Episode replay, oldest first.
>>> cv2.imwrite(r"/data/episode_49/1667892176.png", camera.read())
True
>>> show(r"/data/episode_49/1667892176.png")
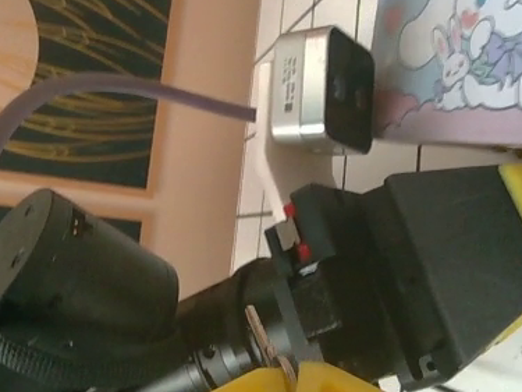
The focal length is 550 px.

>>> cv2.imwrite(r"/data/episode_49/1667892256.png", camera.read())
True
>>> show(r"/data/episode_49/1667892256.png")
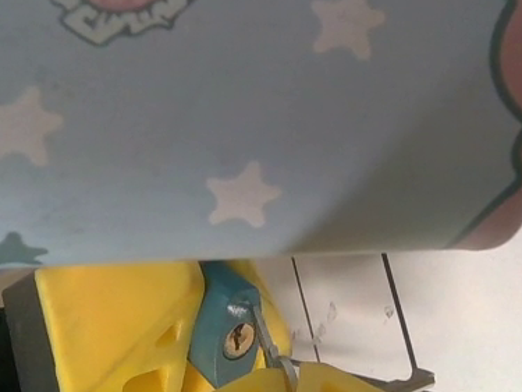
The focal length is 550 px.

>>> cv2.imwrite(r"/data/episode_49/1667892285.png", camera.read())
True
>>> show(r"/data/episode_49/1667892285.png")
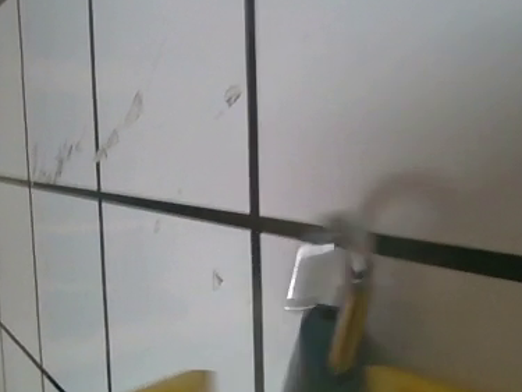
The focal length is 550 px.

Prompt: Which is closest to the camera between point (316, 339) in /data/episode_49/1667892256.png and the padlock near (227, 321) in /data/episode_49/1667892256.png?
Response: Should be the padlock near (227, 321) in /data/episode_49/1667892256.png.

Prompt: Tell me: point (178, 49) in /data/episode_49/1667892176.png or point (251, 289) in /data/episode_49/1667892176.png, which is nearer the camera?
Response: Going with point (251, 289) in /data/episode_49/1667892176.png.

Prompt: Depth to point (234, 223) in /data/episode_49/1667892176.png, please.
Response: Maybe 712 mm.

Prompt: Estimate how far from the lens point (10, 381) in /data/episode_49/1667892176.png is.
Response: It's roughly 200 mm from the lens.

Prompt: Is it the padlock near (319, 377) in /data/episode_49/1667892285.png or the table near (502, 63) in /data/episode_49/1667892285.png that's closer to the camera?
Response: It's the table.

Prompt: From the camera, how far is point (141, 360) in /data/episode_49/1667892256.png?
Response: About 115 mm from the camera.

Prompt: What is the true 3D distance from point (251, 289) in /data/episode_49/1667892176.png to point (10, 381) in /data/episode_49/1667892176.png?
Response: Roughly 93 mm.

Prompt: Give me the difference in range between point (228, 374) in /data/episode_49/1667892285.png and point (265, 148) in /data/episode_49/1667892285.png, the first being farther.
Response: Looks like 20 mm.

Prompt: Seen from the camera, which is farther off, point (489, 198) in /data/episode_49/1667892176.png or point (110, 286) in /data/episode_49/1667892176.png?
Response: The more distant is point (110, 286) in /data/episode_49/1667892176.png.

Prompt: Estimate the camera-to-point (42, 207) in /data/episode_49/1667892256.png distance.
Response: I'd estimate 63 mm.

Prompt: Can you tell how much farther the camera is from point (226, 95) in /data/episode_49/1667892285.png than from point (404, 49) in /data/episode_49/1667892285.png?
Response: My estimate is 44 mm.

